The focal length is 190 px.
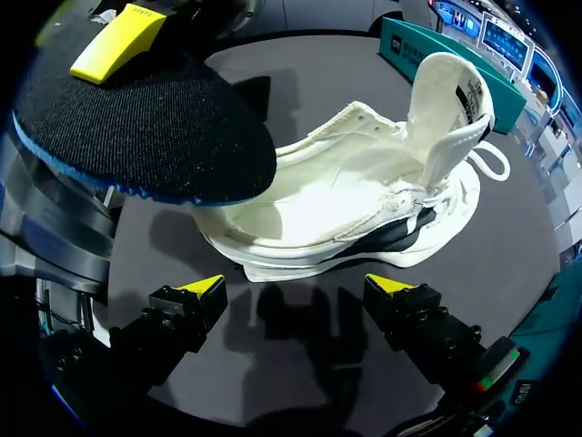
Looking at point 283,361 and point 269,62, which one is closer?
point 283,361

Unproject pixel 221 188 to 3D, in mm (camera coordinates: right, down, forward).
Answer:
(-25, -7, 61)

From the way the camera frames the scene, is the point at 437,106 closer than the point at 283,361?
Yes

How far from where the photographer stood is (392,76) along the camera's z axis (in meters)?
0.342

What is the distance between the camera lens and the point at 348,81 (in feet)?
1.084

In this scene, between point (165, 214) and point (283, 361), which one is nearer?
point (283, 361)

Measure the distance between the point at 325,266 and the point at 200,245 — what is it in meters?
0.142

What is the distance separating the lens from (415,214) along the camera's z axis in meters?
0.114

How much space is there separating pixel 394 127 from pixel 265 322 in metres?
0.197

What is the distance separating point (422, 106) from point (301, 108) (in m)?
0.240

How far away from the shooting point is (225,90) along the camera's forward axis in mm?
72

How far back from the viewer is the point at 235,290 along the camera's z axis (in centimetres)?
17.8

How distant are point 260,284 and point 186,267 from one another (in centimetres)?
9.3

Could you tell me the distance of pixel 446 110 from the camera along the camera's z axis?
0.075m

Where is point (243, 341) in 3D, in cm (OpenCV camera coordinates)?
(-5.1, 13.1, 15.3)

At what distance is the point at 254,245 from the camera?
0.351 ft

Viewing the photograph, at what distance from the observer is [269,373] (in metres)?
0.136

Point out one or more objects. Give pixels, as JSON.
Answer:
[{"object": "shoe", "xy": [364, 195]}, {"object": "insole", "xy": [137, 119]}]
